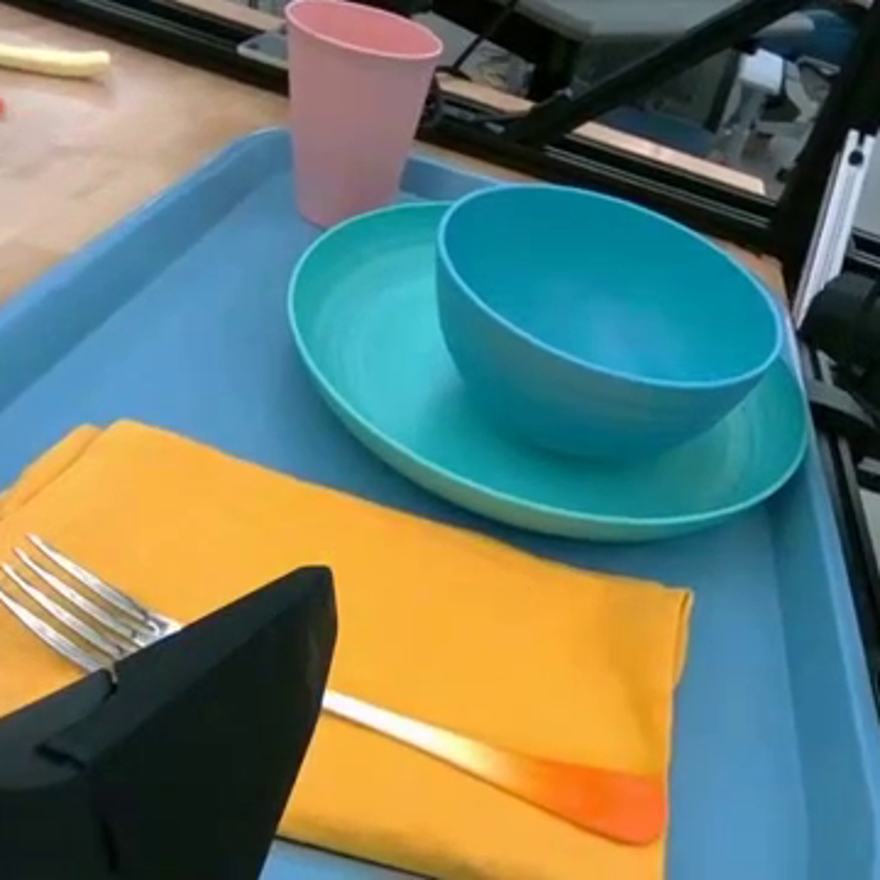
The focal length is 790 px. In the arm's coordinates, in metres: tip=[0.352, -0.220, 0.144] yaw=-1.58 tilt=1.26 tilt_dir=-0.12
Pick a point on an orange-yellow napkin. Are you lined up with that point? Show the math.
Orange-yellow napkin: pixel (517, 649)
Where the gripper would land if lowered vertically: below the picture
Offset right in the picture ≈ 0.029 m
Offset up in the picture ≈ 0.095 m
Picture right, in the arm's axes = (cos(yaw), sin(yaw)) = (cos(-1.58), sin(-1.58)) = (-0.009, -1.000)
Picture up, in the arm's axes = (-sin(yaw), cos(yaw)) = (1.000, -0.009)
Move = offset right × picture right + offset up × picture up = 0.029 × (-0.009, -1.000) + 0.095 × (1.000, -0.009) = (0.095, -0.030) m
Goal = tip + move = (0.352, -0.220) + (0.095, -0.030) = (0.447, -0.250) m
Distance to move = √(0.095² + (-0.030)²) = 0.100 m
Lined up (within 0.02 m)? 0.100 ≥ 0.02, so no
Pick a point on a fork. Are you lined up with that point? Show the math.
Fork: pixel (94, 624)
Where the gripper would land if lowered vertically: below the picture
Offset right in the picture ≈ -0.101 m
Offset up in the picture ≈ 0.075 m
Picture right, in the arm's axes = (cos(yaw), sin(yaw)) = (cos(-1.58), sin(-1.58)) = (-0.009, -1.000)
Picture up, in the arm's axes = (-sin(yaw), cos(yaw)) = (1.000, -0.009)
Move = offset right × picture right + offset up × picture up = -0.101 × (-0.009, -1.000) + 0.075 × (1.000, -0.009) = (0.076, 0.100) m
Goal = tip + move = (0.352, -0.220) + (0.076, 0.100) = (0.428, -0.120) m
Distance to move = √(0.076² + 0.100²) = 0.126 m
Lined up (within 0.02 m)? 0.126 ≥ 0.02, so no
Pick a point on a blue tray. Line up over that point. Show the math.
Blue tray: pixel (143, 338)
Where the gripper would land if lowered vertically: below the picture
Offset right in the picture ≈ -0.146 m
Offset up in the picture ≈ 0.235 m
Picture right, in the arm's axes = (cos(yaw), sin(yaw)) = (cos(-1.58), sin(-1.58)) = (-0.009, -1.000)
Picture up, in the arm's axes = (-sin(yaw), cos(yaw)) = (1.000, -0.009)
Move = offset right × picture right + offset up × picture up = -0.146 × (-0.009, -1.000) + 0.235 × (1.000, -0.009) = (0.236, 0.144) m
Goal = tip + move = (0.352, -0.220) + (0.236, 0.144) = (0.588, -0.076) m
Distance to move = √(0.236² + 0.144²) = 0.276 m
Lined up before the move (within 0.02 m)? 0.276 ≥ 0.02, so no
